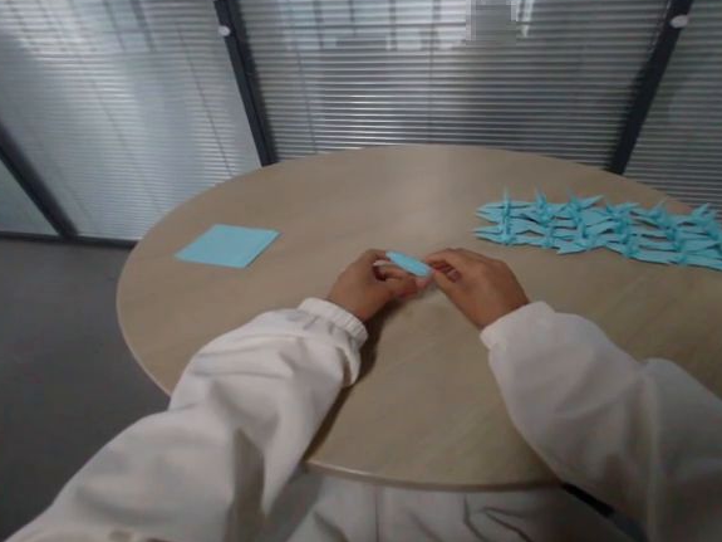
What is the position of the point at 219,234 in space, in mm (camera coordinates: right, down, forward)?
(-204, -73, 599)

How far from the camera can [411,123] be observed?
43.32 inches

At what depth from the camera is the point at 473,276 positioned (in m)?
0.359

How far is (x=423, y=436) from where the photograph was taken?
33.6 centimetres

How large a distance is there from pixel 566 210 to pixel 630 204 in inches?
3.97

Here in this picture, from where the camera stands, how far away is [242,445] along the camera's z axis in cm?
29.7

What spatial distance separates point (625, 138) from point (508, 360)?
1036mm

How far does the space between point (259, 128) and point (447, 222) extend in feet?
3.030

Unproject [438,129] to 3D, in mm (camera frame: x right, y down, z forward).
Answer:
(231, -555, 1101)

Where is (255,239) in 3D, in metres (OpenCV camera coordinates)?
(-0.149, -0.062, 0.589)

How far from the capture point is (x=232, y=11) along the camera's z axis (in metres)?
0.936

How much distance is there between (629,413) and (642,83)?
1075 millimetres

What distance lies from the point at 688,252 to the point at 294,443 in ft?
1.735

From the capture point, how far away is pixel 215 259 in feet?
1.838

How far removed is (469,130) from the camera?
111.5 centimetres

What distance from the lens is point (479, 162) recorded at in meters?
0.732

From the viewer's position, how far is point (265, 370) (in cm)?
32.5
